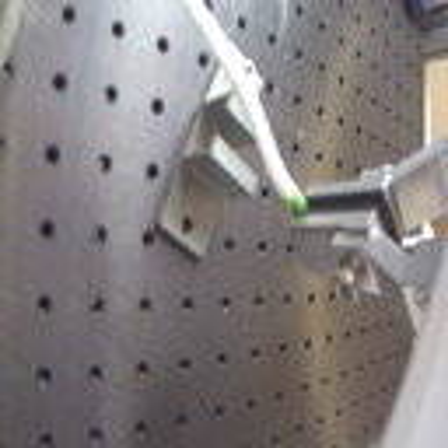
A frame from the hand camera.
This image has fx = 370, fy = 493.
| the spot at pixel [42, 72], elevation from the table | 0.0 cm. |
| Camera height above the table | 16.5 cm. |
